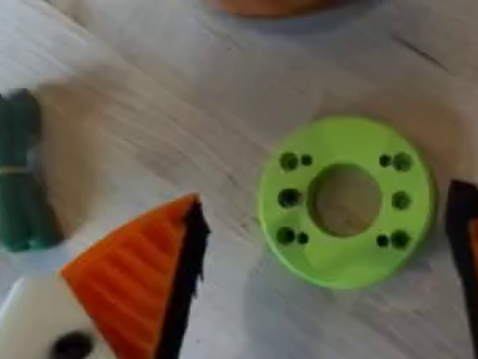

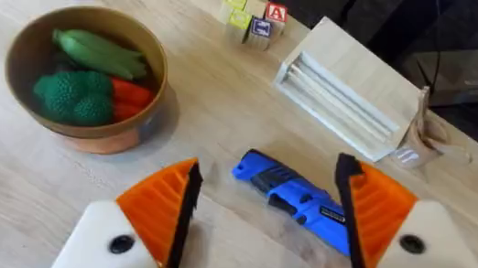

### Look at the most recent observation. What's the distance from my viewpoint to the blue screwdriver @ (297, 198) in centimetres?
Around 40.8 cm.

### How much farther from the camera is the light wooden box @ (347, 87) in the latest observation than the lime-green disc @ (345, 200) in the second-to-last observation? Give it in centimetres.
16.4 cm.

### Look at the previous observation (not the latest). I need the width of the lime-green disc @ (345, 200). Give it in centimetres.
Around 9.0 cm.

